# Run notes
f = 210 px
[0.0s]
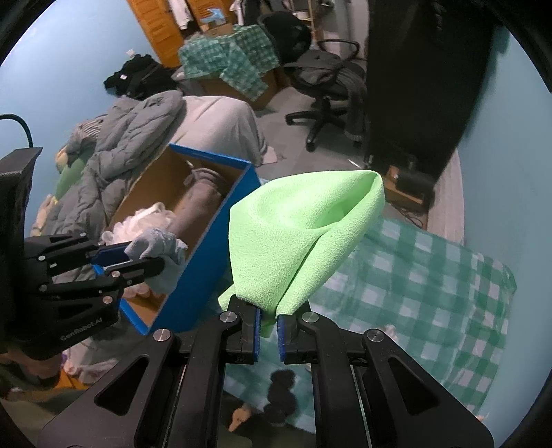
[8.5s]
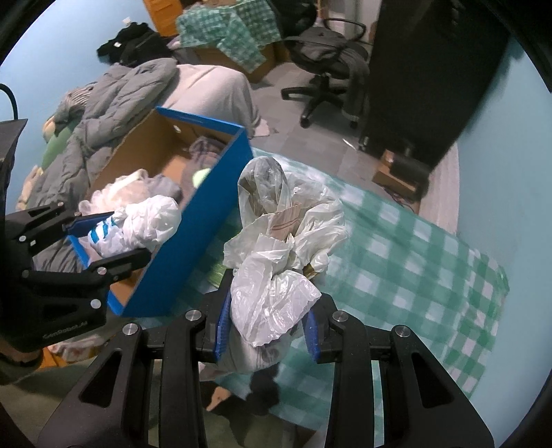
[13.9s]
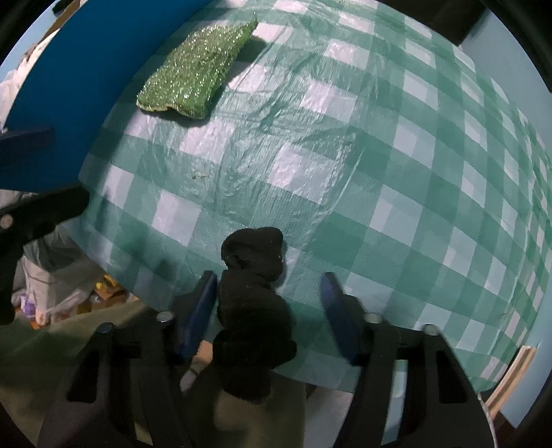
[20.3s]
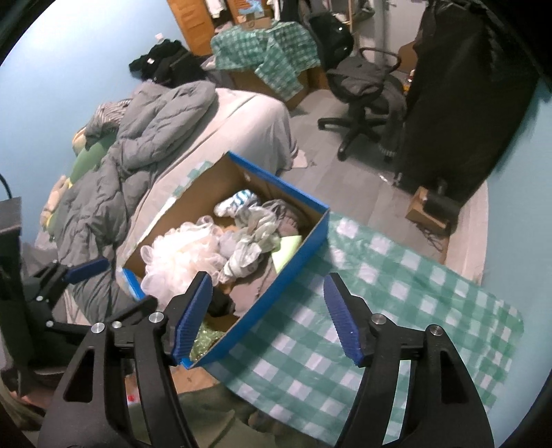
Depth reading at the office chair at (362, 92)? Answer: 79.5 centimetres
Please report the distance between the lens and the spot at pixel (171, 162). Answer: 90.1 centimetres
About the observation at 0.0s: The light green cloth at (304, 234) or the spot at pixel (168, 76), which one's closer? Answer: the light green cloth at (304, 234)
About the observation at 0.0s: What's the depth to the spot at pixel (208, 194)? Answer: 33.9 centimetres
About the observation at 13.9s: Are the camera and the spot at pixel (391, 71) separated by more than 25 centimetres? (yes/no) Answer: no
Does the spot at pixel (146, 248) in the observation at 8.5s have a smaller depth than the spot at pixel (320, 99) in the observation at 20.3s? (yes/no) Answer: yes
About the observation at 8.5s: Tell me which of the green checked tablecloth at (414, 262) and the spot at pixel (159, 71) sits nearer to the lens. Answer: the green checked tablecloth at (414, 262)
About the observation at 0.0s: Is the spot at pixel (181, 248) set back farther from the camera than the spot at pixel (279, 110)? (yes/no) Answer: no
